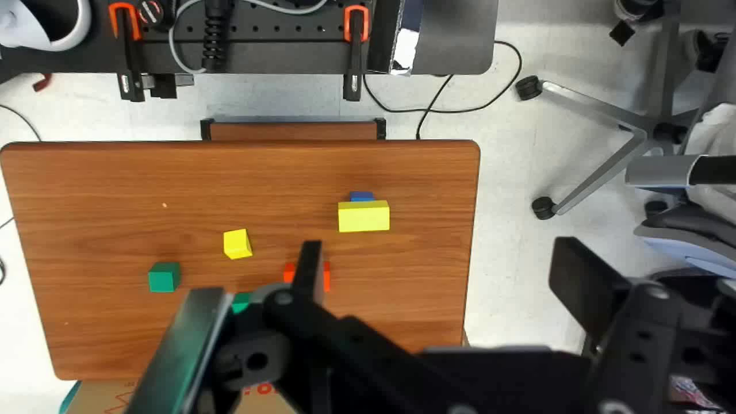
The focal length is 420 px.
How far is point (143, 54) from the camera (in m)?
0.521
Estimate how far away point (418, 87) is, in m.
1.221
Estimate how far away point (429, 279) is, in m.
0.601
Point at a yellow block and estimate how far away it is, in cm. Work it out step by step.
Position in the image: (361, 214)
Edges: (338, 217), (389, 215)
Size in the image = √((389 − 338)² + (217 − 215)²) = 51 px
True size ≈ 5.9 cm
Distance from the camera = focal length × true size ÷ size in the image = 420 × 5.9 ÷ 51 = 48.6 cm
